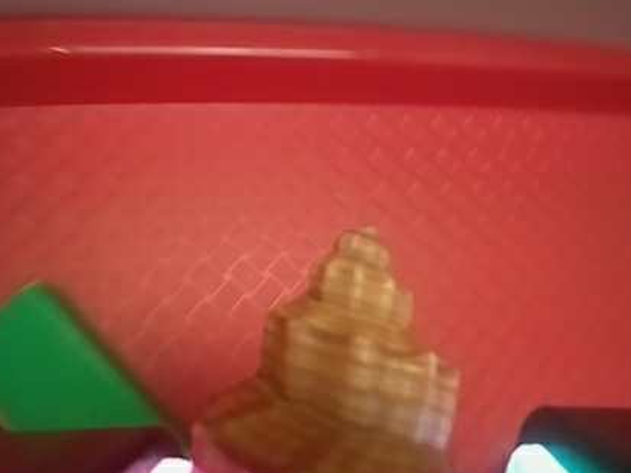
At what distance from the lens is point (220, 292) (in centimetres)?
16.2

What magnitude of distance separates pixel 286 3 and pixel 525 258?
0.401 feet

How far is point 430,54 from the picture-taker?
6.93 inches

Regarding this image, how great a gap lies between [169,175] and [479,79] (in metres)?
0.114

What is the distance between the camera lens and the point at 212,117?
0.173m

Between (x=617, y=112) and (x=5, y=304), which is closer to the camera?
(x=5, y=304)

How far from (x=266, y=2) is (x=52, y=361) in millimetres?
123

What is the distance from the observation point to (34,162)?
0.158 m

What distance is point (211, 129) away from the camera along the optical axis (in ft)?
0.565

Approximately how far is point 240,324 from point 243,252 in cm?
2.3

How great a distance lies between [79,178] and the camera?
16.0 centimetres

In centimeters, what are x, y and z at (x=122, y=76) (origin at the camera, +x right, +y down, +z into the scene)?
(-6.0, -5.0, 16.1)

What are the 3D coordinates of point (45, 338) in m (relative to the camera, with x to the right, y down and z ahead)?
(-0.076, 0.028, 0.139)

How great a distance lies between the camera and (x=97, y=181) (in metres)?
0.161

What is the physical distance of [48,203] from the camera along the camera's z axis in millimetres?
157

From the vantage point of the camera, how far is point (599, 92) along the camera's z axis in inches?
7.68

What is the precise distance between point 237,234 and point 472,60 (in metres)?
0.102

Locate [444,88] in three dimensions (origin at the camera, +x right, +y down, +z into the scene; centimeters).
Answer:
(4.6, -5.4, 18.5)

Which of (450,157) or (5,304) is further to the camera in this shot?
(450,157)

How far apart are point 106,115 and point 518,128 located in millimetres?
149
